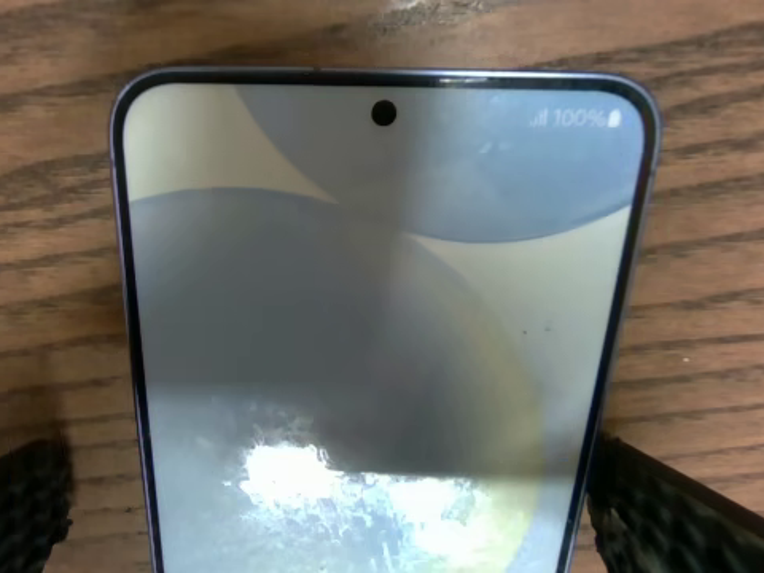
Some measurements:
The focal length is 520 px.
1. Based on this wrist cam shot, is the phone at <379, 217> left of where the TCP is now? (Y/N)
N.
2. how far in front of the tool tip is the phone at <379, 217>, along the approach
Close to 5 millimetres.
